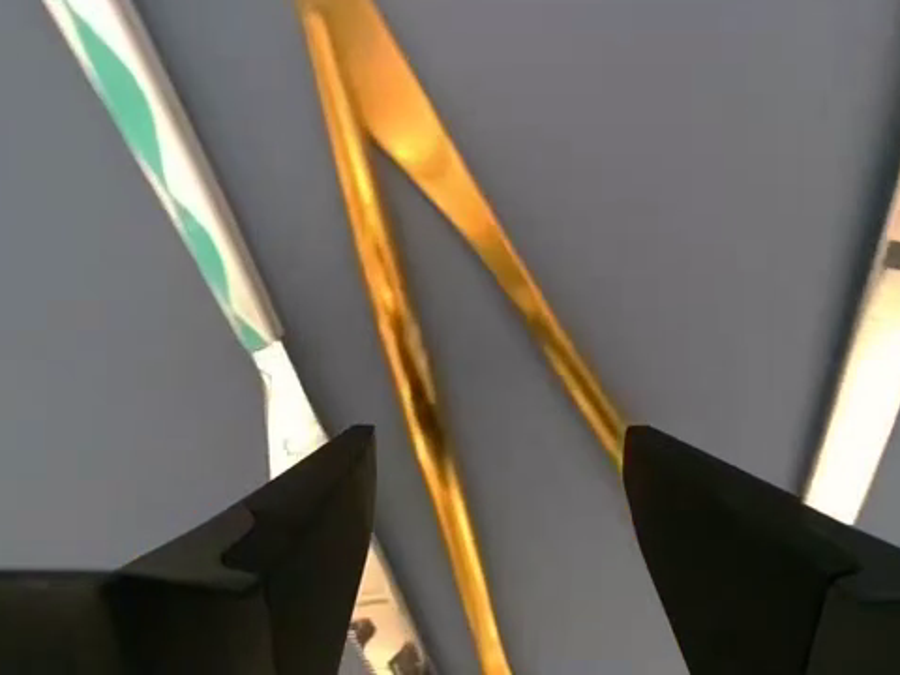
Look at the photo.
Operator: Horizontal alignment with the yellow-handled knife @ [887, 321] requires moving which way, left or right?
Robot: right
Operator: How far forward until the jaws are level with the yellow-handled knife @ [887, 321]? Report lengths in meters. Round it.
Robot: 0.02
